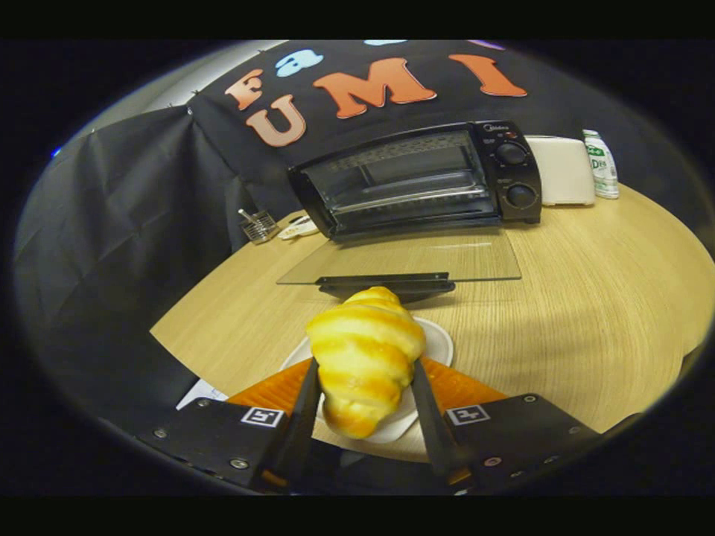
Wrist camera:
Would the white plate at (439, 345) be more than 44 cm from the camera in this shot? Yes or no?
No
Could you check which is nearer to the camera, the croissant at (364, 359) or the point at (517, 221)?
The croissant at (364, 359)
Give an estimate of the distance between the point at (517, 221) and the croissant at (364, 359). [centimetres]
Around 34 cm
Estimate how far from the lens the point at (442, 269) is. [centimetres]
Around 31 cm
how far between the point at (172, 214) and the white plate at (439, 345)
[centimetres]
Around 123 cm
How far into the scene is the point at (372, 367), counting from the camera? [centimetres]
Around 11 cm
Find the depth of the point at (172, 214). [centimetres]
Around 89 cm
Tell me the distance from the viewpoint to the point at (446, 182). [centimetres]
Around 36 cm
